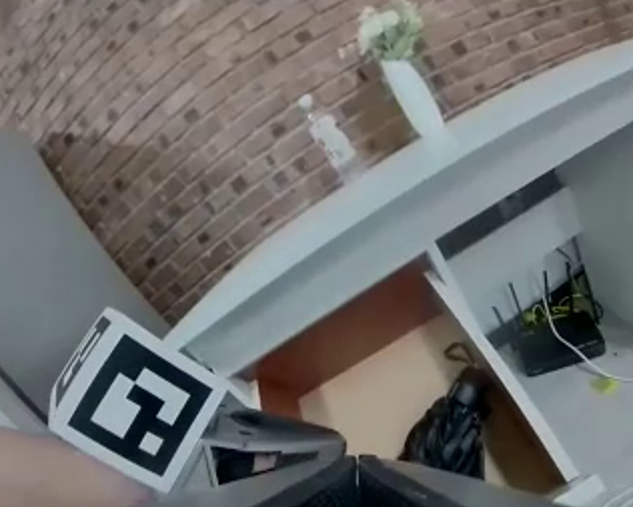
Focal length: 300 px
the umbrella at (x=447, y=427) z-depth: 25.5 centimeters
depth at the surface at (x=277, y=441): 15.6 centimeters
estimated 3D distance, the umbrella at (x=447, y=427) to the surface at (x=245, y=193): 75.1 centimeters
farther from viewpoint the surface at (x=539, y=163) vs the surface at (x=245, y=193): The surface at (x=245, y=193)
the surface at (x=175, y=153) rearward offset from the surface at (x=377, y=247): 49.5 centimeters
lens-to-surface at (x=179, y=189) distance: 83.7 centimeters
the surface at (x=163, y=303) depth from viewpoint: 91.1 centimeters
